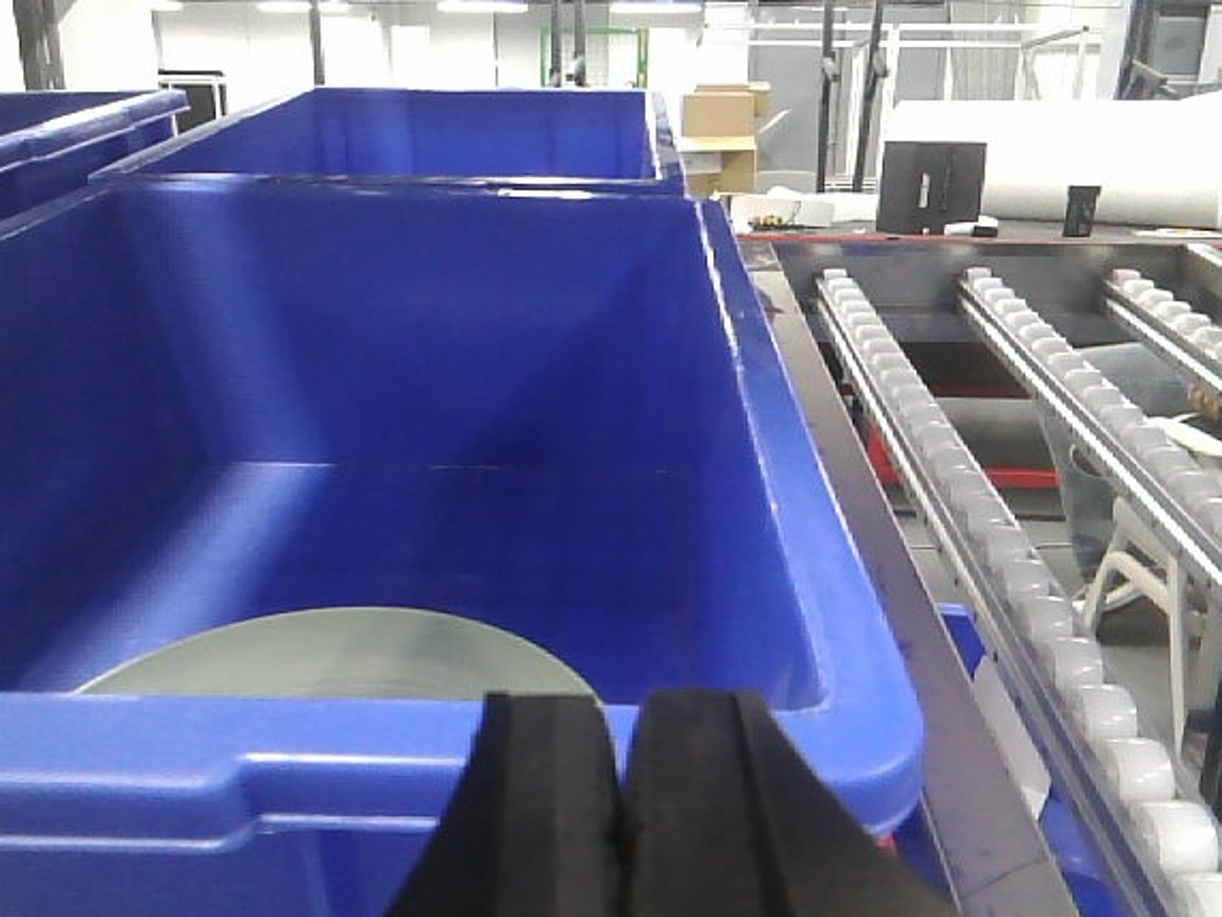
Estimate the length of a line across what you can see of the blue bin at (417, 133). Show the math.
Physical size ≈ 33.7 cm
Edges: (199, 126), (671, 142)
Size in the image = √((671 − 199)² + (142 − 126)²) = 472 px
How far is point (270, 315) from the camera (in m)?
0.614
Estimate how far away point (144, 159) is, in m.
0.654
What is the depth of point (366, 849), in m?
0.196
